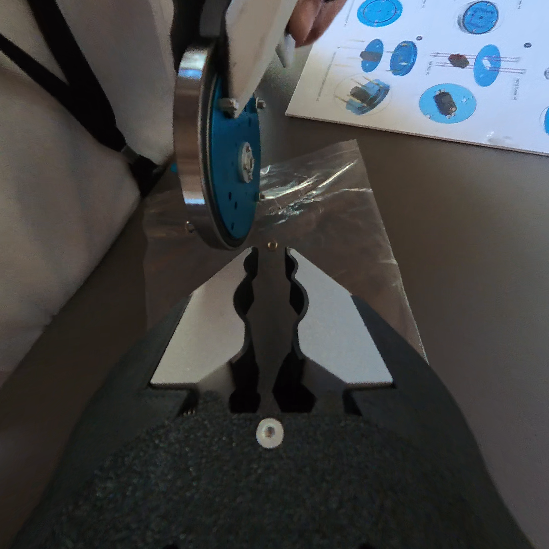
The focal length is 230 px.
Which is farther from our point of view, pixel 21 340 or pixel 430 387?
pixel 21 340

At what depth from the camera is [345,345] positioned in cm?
7.4

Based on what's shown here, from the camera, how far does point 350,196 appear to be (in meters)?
0.171

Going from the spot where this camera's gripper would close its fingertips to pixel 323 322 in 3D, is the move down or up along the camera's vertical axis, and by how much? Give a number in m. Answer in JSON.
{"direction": "down", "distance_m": 0.032}

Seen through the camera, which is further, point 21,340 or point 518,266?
point 21,340

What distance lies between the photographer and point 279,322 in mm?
154

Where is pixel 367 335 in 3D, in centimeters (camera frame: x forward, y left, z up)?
(7.8, -3.1, -2.0)

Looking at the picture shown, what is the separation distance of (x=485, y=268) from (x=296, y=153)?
155mm

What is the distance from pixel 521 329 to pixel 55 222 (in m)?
0.299

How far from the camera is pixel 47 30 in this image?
120 millimetres

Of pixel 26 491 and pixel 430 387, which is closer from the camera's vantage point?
pixel 430 387

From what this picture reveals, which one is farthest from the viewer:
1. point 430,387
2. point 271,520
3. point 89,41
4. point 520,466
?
point 89,41

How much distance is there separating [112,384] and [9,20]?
0.180 meters

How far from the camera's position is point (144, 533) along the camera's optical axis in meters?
0.038

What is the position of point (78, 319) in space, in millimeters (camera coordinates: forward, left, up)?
(174, 148, -34)

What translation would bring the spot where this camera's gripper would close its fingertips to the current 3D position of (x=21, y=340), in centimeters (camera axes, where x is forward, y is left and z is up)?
(1.3, 18.0, -6.2)

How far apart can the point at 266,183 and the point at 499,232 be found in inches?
6.45

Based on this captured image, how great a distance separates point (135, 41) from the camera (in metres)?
0.162

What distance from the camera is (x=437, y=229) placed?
0.156 metres

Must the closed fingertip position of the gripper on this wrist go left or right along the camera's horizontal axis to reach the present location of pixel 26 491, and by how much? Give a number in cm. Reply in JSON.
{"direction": "left", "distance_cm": 15.7}

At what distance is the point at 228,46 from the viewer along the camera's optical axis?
8.2 cm

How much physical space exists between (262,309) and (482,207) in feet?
0.541

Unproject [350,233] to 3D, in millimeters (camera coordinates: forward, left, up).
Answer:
(164, -54, 29)

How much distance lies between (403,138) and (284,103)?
4.09 inches

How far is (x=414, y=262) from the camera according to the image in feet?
0.502

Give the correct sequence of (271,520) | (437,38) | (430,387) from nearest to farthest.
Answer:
(271,520), (430,387), (437,38)

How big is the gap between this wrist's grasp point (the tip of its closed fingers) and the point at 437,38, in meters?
0.238
